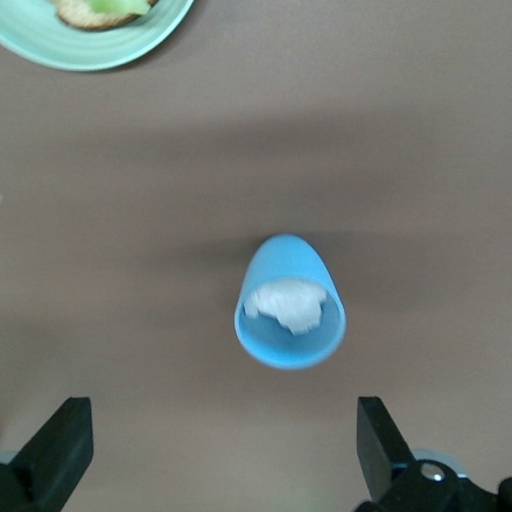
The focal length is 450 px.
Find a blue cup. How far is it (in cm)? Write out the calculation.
Position in the image: (286, 256)
Endpoints: (258, 248), (310, 365)
Apparent size = √((310 − 258)² + (365 − 248)²) = 128 px
Real size ≈ 10.5 cm
Distance from the camera = focal length × real size ÷ apparent size = 450 × 10.5 ÷ 128 = 36.9 cm
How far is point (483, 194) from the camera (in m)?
0.39
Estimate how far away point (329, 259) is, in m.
0.42
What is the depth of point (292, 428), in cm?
50.0
